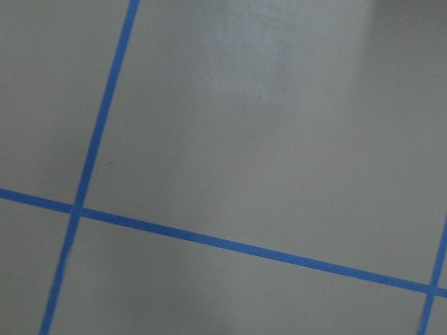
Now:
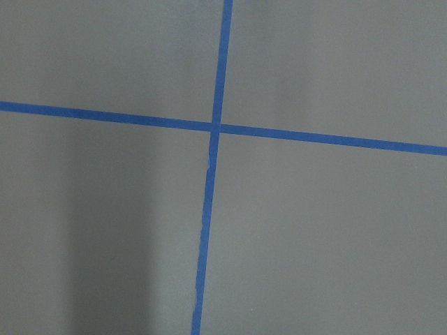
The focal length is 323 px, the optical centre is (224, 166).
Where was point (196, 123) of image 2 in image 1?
[414, 282]
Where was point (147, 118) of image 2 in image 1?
[368, 272]
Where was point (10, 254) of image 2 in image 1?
out of view
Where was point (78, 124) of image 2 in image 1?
[304, 271]
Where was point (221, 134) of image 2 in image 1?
[435, 295]
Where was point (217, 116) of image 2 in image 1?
[434, 277]
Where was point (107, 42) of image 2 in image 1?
[343, 195]
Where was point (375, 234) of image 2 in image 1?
out of view
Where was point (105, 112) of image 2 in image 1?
[330, 262]
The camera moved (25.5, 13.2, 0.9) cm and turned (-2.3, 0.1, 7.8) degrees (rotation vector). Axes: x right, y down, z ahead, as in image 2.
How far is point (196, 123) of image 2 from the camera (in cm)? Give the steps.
In image 1: (414, 282)
Lens distortion: small
Without the rotation = (414, 282) rotated by (2.3, -0.1, -7.8) degrees = (424, 241)
Parallax in x = 424 - 196 = 228 px
Pixels from centre = 424 - 224 = 200 px
Depth = (focal length * move right - pixels from centre * move ahead) / parallax = (323 * 25.5 - 200 * 0.9) / 228 = (8236.5 - 180) / 228 = 8056.5 / 228 = 35.3 cm
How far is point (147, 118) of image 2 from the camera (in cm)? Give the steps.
In image 1: (368, 272)
Lens distortion: small
Without the rotation = (368, 272) rotated by (2.3, -0.1, -7.8) degrees = (378, 238)
Parallax in x = 378 - 147 = 231 px
Pixels from centre = 378 - 224 = 154 px
Depth = (focal length * move right - pixels from centre * move ahead) / parallax = (323 * 25.5 - 154 * 0.9) / 231 = (8236.5 - 138.6) / 231 = 8097.9 / 231 = 35.1 cm
